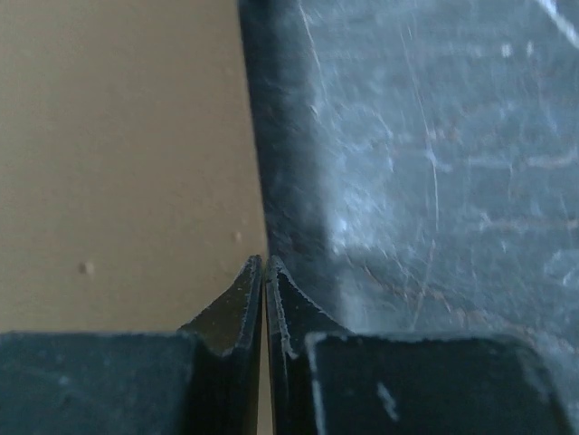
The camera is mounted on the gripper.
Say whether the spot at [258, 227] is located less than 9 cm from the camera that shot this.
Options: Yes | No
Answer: No
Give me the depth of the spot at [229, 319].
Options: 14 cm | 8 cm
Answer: 8 cm
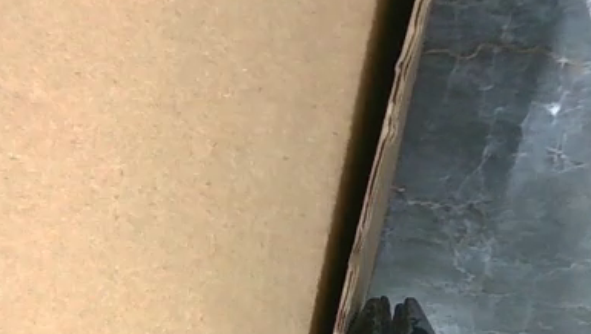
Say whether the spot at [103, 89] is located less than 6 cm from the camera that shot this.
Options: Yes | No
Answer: No
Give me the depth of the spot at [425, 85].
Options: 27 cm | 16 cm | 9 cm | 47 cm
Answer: 16 cm
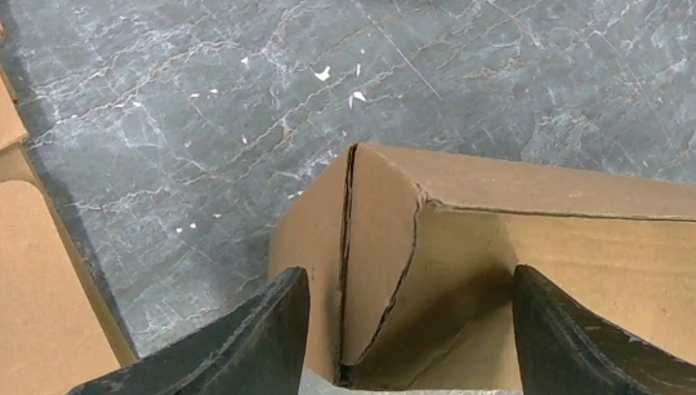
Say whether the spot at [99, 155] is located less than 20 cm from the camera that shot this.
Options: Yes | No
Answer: No
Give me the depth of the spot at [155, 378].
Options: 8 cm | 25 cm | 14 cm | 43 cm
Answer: 8 cm
